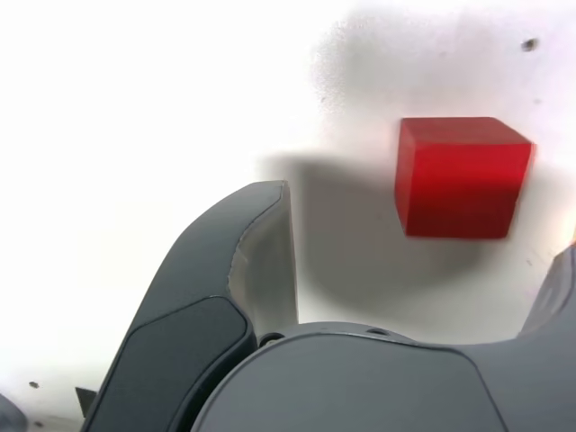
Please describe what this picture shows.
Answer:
The picture shows a dark grey gripper with its jaws open near a red cube resting on a white surface.
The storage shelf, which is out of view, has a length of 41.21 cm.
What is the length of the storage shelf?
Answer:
The length of the storage shelf is 41.21 cm.
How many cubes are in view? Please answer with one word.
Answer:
One
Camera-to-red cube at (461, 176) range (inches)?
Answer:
5.1
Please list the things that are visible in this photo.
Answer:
A red cube, a dark grey gripper and a white surface are visible.
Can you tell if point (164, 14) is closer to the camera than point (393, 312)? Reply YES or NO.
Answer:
YES
